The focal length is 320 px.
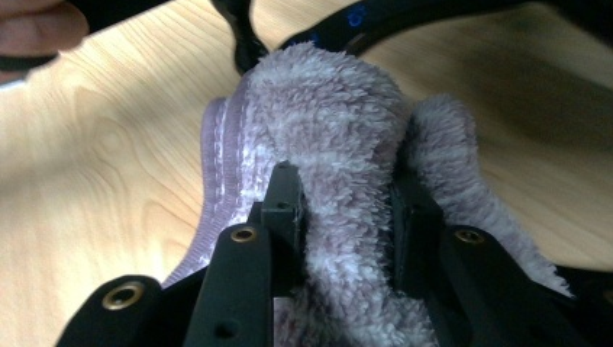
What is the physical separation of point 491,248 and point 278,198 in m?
0.049

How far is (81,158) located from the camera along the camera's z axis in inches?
7.46

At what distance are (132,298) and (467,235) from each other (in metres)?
0.069

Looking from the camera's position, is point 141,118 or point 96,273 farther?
point 141,118

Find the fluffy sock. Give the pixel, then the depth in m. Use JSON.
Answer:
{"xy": [341, 144], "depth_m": 0.090}

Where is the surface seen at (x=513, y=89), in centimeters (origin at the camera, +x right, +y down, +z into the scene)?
(11.1, -4.5, 16.7)

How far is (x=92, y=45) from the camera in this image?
291mm

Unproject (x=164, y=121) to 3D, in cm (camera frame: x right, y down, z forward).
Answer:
(-9.0, -3.3, 20.0)

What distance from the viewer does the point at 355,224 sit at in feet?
0.268

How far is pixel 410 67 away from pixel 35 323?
22.5cm

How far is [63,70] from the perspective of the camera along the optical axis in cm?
26.9

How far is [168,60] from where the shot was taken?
250 millimetres

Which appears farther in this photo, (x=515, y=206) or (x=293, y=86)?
(x=515, y=206)

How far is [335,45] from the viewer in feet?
0.683

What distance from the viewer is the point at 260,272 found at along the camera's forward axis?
0.060m

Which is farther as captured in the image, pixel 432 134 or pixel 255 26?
pixel 255 26

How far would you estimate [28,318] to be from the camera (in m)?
0.129

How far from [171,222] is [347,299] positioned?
4.08 inches
